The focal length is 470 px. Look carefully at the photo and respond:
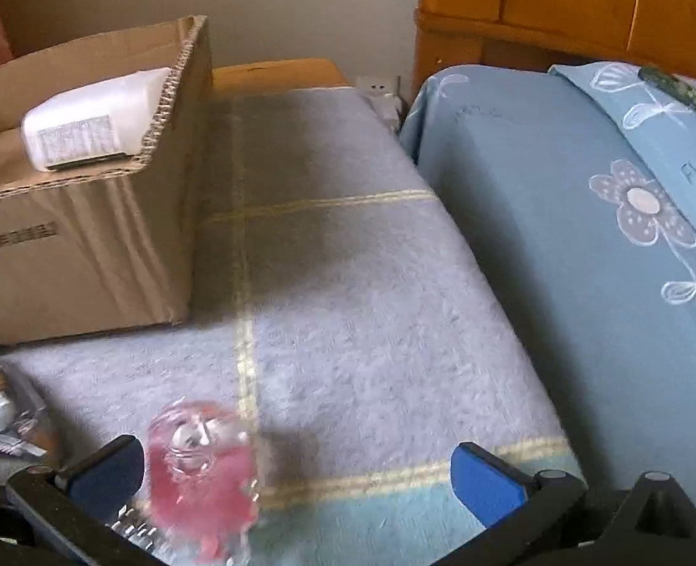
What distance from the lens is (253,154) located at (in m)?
0.292

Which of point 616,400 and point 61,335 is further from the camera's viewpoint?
point 616,400

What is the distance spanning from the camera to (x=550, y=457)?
156 mm

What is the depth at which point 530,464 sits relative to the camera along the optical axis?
6.08 inches

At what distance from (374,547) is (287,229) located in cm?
15.8

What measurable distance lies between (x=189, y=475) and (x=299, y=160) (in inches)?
8.44

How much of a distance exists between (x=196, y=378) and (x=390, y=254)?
10.7cm

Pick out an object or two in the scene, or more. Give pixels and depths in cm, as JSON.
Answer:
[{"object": "blurred pink toy", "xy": [203, 469], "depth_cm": 11.9}]

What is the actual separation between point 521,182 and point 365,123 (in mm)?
224

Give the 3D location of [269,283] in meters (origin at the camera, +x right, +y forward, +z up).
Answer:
(-0.035, 0.213, 0.000)

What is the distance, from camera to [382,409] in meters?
0.171

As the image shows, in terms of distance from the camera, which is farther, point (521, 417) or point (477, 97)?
point (477, 97)

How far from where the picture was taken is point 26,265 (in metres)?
0.146

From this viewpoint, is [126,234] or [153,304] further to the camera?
[153,304]

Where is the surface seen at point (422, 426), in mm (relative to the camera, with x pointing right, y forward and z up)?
(28, 166, -51)

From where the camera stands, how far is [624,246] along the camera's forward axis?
0.413 metres

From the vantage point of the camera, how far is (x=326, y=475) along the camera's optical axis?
15.2cm

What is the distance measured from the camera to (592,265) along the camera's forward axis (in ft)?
1.290
